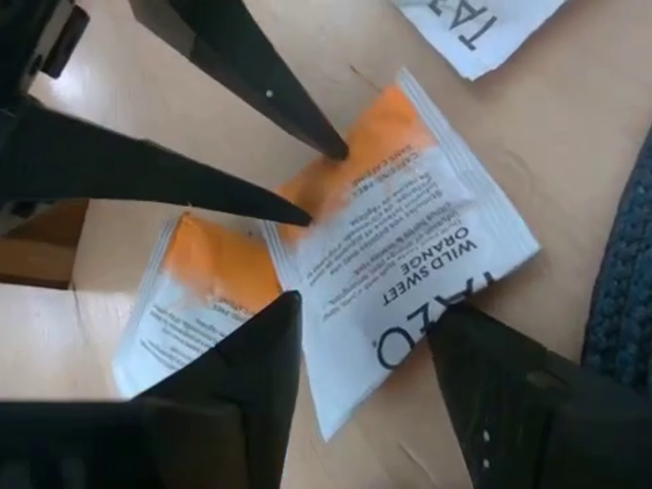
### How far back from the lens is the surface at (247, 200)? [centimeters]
12.0 cm

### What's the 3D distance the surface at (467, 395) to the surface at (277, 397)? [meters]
0.038 m

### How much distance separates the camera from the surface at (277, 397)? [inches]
3.0 in

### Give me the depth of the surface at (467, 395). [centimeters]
8.7 cm

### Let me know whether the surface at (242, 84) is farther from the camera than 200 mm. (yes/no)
no

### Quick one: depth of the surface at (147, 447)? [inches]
1.4 in

